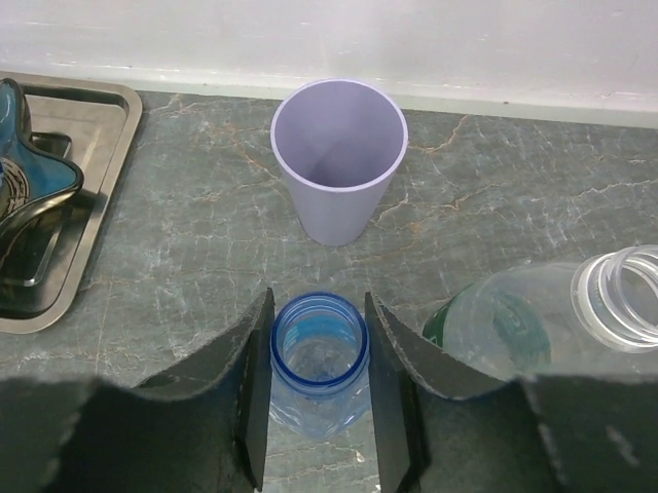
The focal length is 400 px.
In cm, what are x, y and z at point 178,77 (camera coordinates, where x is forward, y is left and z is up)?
(42.8, 15.9, 18.2)

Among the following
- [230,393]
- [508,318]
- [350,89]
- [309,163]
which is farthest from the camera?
[309,163]

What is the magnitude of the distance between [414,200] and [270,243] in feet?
0.46

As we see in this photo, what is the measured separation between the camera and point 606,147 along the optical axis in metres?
0.41

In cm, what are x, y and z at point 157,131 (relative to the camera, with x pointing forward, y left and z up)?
(40.6, 17.2, 11.7)

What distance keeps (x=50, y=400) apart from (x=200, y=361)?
0.181 ft

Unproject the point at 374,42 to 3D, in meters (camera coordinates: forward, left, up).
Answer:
(0.388, -0.046, 0.199)

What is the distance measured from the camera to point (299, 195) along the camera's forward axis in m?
0.27

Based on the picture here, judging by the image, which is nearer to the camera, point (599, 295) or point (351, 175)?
point (599, 295)

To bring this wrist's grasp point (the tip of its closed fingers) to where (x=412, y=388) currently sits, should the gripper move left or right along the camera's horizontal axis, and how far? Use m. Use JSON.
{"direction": "right", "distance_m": 0.017}

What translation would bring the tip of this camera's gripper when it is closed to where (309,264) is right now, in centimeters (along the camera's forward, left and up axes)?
(20.8, 1.3, 0.6)

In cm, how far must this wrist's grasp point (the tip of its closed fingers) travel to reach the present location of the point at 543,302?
8.4

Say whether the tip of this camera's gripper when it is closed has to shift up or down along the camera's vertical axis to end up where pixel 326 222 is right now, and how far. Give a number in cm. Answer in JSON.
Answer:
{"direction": "up", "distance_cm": 4.0}

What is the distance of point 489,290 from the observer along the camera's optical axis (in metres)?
0.19

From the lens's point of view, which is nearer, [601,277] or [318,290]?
[601,277]

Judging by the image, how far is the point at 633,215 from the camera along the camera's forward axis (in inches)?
14.96

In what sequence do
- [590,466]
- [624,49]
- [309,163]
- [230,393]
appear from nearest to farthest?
[590,466]
[230,393]
[309,163]
[624,49]

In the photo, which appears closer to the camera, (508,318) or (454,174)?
(508,318)

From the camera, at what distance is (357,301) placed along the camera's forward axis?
0.35 m

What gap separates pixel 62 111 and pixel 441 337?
0.43 m

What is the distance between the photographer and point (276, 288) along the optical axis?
1.146ft

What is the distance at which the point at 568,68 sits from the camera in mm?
401

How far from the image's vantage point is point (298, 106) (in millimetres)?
272

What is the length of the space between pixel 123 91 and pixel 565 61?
0.45 m

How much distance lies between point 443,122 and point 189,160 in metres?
0.26

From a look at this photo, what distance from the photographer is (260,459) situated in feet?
0.34

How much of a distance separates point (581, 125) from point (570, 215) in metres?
0.11
